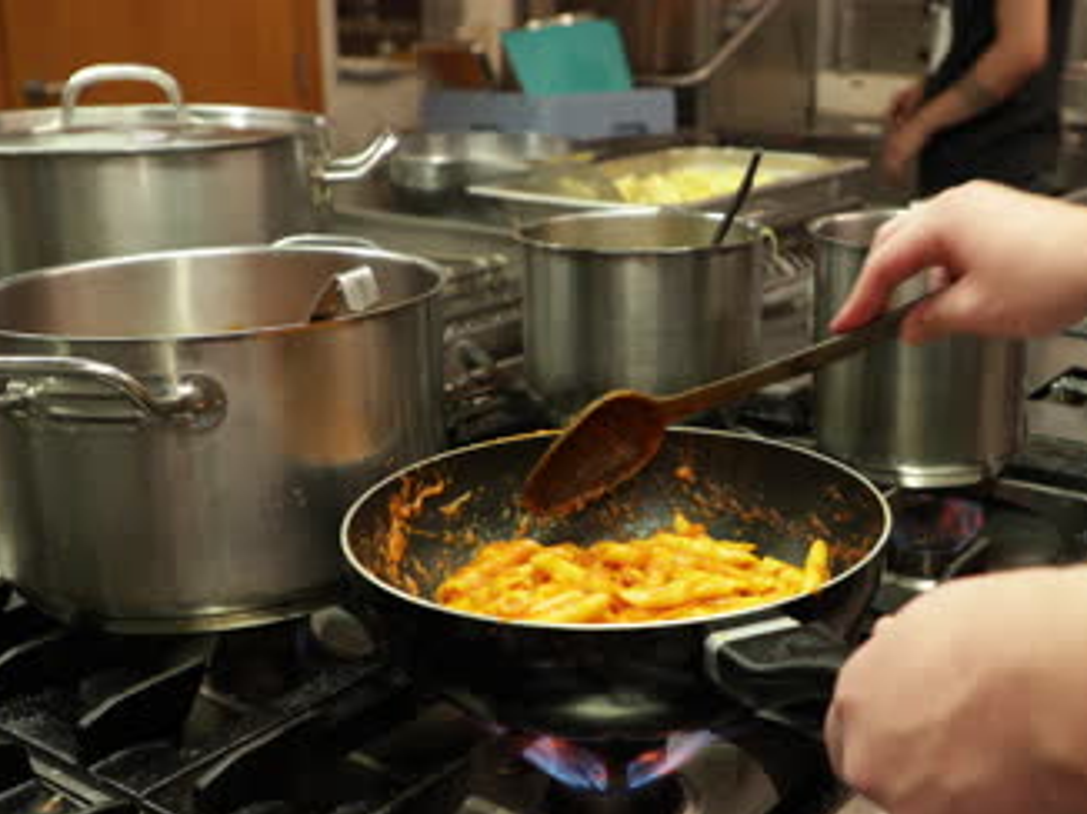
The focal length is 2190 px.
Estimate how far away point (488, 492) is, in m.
1.392
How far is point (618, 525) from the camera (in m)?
1.450
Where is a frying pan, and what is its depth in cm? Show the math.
Position in the image: (625, 655)
Opposite edges: (358, 582), (871, 588)
Size in pixels = √((871 - 358)² + (588 - 582)²) = 513 px
True size ≈ 26.5 cm
Depth = focal length · true size / size in pixels = 2190 · 26.5 / 513 = 113.1 cm
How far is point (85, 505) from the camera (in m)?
1.217
